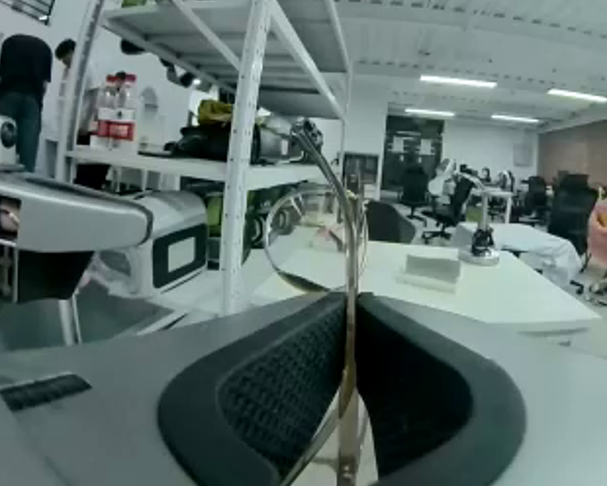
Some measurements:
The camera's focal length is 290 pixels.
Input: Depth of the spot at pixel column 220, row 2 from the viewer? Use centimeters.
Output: 56.7 centimeters
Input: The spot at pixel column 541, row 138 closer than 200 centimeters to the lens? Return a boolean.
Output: false
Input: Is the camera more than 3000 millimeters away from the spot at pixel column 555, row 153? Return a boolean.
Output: true
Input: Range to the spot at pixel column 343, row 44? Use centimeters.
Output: 158.7 centimeters
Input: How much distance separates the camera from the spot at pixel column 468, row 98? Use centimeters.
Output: 398.8 centimeters
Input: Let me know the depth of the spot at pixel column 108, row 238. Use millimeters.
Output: 173 millimeters
